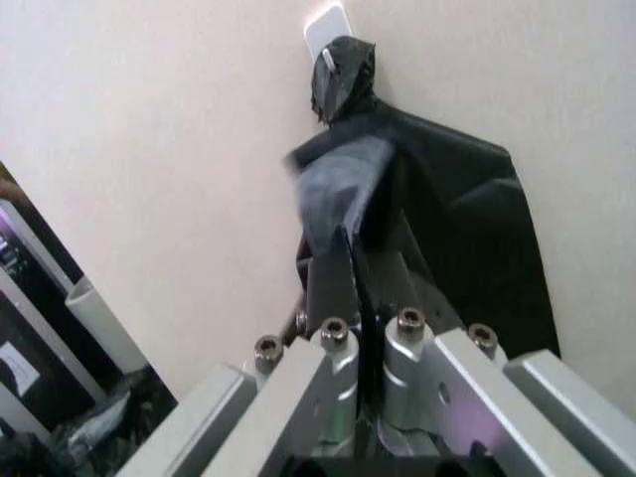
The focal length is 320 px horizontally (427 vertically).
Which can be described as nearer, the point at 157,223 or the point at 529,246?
the point at 529,246

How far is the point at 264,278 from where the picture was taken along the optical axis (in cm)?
53.5

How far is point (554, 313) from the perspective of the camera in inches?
16.78

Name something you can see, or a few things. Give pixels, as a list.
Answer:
- garbage bag (338,184)

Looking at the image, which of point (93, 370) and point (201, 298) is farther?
point (93, 370)

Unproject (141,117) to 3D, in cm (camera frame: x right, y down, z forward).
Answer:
(-25.0, -13.5, 46.8)

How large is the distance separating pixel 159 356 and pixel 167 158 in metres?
0.363

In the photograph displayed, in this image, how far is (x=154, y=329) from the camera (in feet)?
2.167

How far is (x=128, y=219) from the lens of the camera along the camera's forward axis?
0.555 m

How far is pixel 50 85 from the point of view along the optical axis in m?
0.480

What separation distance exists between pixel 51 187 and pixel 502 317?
2.404ft

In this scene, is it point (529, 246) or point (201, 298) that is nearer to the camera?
point (529, 246)

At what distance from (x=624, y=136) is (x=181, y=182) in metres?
0.553

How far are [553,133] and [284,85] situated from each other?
0.306 metres

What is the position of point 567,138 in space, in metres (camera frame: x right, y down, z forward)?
(0.275, -0.083, 0.343)

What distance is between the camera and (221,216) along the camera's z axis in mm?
506

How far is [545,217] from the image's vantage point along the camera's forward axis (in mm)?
382

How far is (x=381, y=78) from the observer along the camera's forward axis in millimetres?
370
